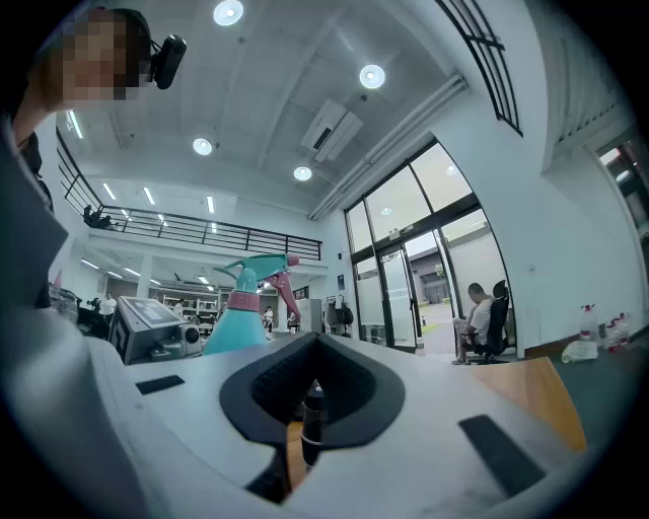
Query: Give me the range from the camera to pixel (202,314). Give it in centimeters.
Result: 487.7 cm
